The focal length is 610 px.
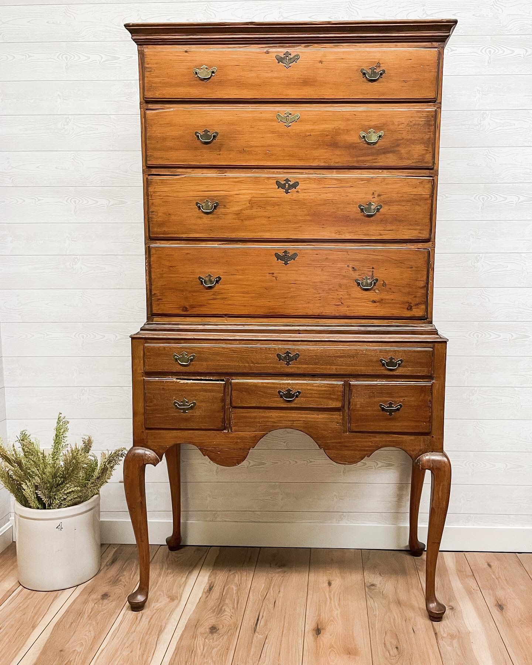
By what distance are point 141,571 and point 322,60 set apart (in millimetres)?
1797

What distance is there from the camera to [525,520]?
2529mm

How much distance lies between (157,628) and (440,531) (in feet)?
3.22

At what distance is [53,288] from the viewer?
2.52 meters

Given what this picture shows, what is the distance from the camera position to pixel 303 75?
74.8 inches

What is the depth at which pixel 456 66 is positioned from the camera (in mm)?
2344

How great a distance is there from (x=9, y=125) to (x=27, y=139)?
9 centimetres

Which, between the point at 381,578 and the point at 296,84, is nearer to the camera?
the point at 296,84

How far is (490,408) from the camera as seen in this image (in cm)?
248

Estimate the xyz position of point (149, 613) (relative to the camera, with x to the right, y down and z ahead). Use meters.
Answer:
(-0.40, 0.95, 2.06)

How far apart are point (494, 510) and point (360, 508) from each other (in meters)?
0.56

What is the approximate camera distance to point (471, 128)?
2.36 meters

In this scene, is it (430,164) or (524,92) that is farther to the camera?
(524,92)

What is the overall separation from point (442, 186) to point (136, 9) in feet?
4.56

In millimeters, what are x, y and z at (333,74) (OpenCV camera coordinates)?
(210, -807, 1896)

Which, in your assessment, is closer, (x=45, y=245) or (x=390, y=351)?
(x=390, y=351)

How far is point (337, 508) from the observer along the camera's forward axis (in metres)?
2.55

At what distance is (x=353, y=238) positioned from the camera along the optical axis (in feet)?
6.41

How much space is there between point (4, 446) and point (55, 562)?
599 mm

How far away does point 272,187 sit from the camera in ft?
6.40

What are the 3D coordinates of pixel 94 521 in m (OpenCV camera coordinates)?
(-0.66, 0.72, 2.31)
